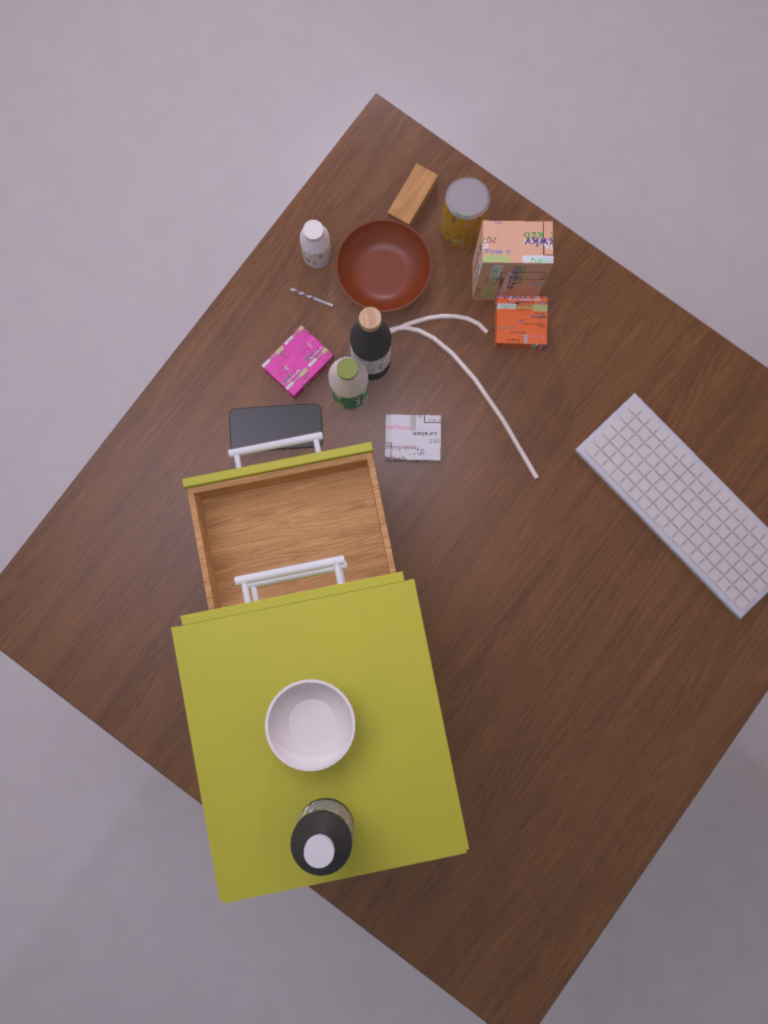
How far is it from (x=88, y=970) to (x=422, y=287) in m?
1.559

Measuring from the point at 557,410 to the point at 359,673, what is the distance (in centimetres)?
63.2

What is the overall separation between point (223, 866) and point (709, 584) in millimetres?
846

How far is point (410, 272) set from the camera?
1666 millimetres

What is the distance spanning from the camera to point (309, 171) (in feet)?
7.820

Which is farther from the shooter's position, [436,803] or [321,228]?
[321,228]

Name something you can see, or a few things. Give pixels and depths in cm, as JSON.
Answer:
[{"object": "box", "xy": [511, 258], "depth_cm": 150.0}]

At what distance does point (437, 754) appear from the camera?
1199mm

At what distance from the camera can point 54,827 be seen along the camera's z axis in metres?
2.213

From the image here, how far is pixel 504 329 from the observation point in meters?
1.631

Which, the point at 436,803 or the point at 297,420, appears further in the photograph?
the point at 297,420

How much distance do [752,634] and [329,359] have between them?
0.772m

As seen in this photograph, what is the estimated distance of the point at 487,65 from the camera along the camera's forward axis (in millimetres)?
2415

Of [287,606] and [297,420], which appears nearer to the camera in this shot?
[287,606]

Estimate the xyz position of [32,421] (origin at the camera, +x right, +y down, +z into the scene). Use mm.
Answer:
(-772, -199, 2313)

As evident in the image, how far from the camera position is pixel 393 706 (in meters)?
1.205

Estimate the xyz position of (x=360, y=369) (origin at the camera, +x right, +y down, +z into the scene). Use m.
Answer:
(-0.034, -0.206, 1.523)

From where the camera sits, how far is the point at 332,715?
119.9 cm
